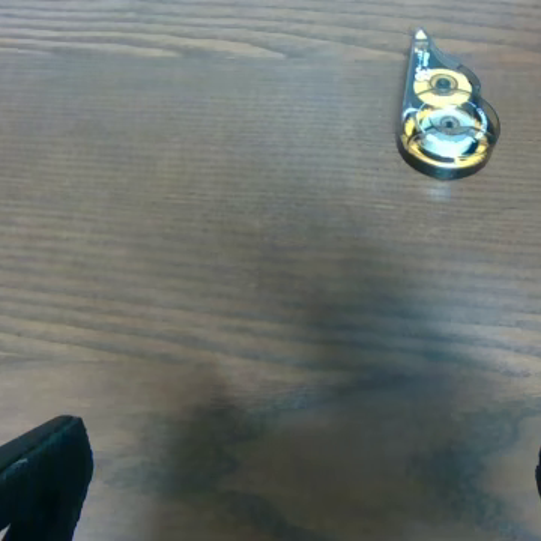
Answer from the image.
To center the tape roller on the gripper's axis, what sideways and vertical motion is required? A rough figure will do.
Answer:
Right 64 mm, up 30 mm.
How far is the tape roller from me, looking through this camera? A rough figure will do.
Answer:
Roughly 227 mm.
